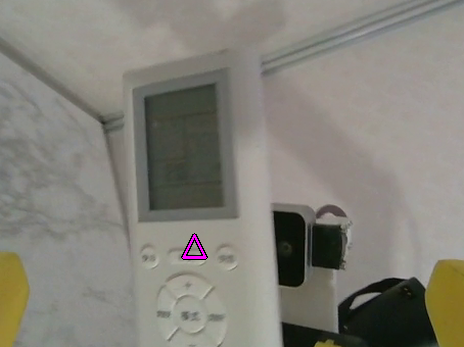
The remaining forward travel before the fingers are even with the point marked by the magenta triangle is 3.2 centimeters.
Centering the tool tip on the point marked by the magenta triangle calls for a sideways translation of 1.1 centimeters left.
